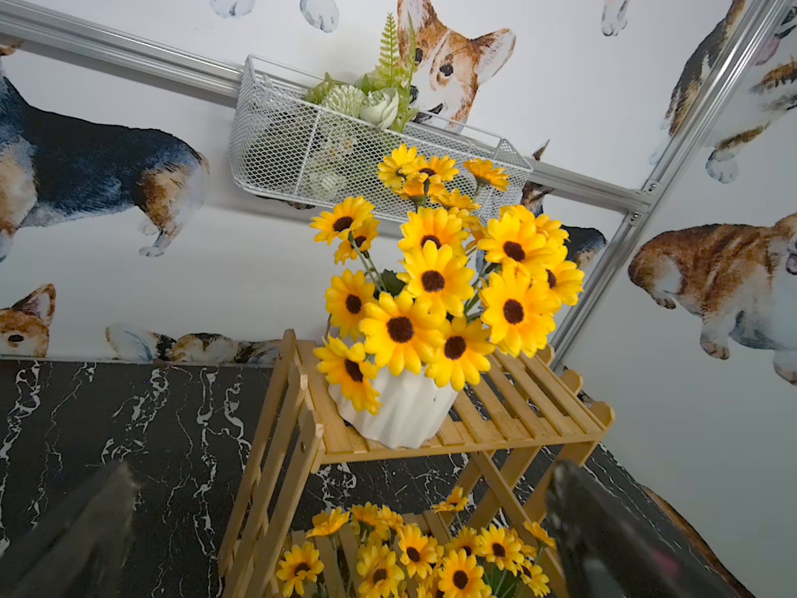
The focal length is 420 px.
**Question:** does the white pot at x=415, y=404 fall within 40 cm of gripper tips
**Answer:** yes

